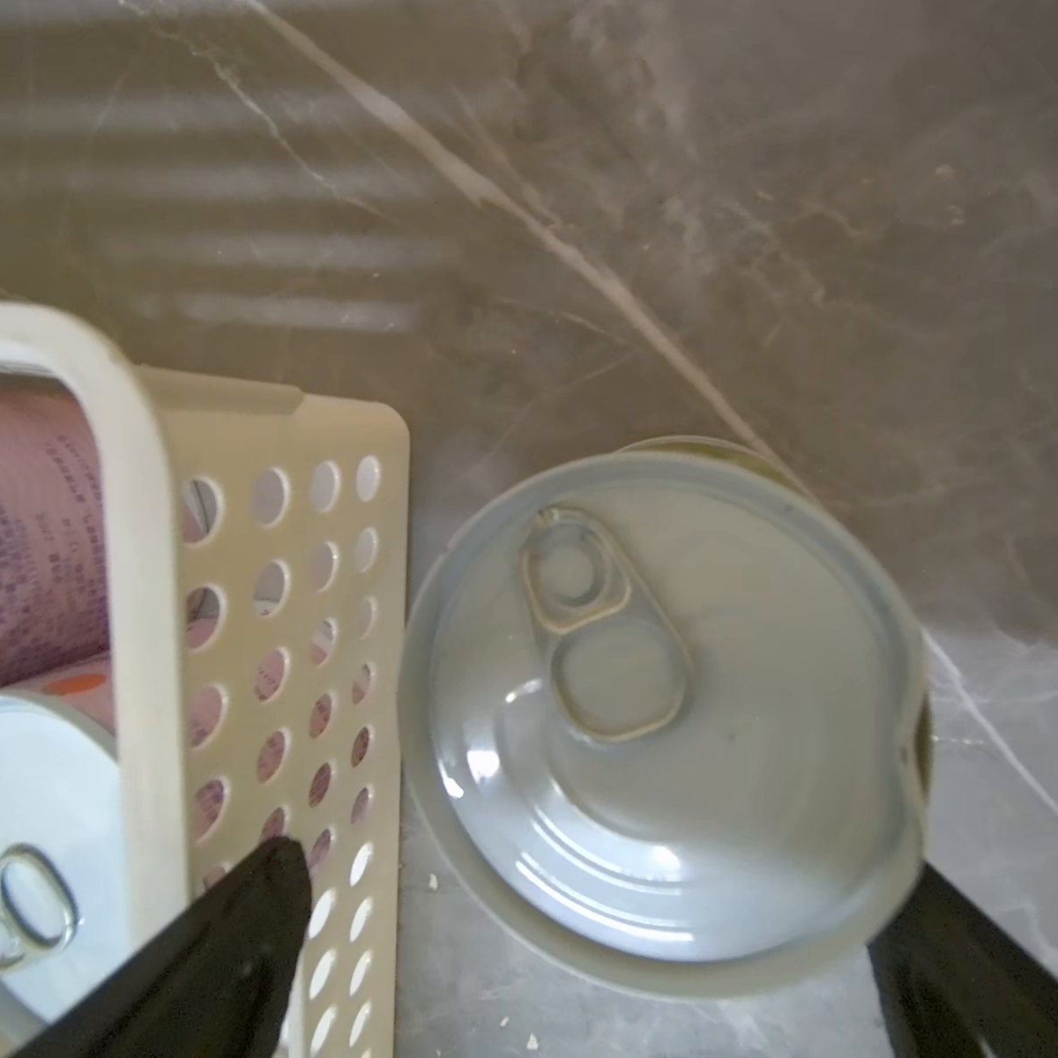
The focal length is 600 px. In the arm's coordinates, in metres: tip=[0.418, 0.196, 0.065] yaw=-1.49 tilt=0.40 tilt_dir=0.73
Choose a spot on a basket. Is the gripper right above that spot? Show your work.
Basket: pixel (286, 465)
Spot straight below the gripper: (576, 873)
Offset right in the picture ≈ -0.052 m
Offset up in the picture ≈ 0.059 m
Picture right, in the arm's axes = (cos(yaw), sin(yaw)) = (cos(-1.49), sin(-1.49)) = (0.081, -0.997)
Picture up, in the arm's axes = (-sin(yaw), cos(yaw)) = (0.997, 0.081)
Move = offset right × picture right + offset up × picture up = -0.052 × (0.081, -0.997) + 0.059 × (0.997, 0.081) = (0.055, 0.057) m
Target = tip + move = (0.418, 0.196) + (0.055, 0.057) = (0.473, 0.253) m
Distance to move = √(0.055² + 0.057²) = 0.079 m
Lined up (within 0.02 m)? 0.079 ≥ 0.02, so no
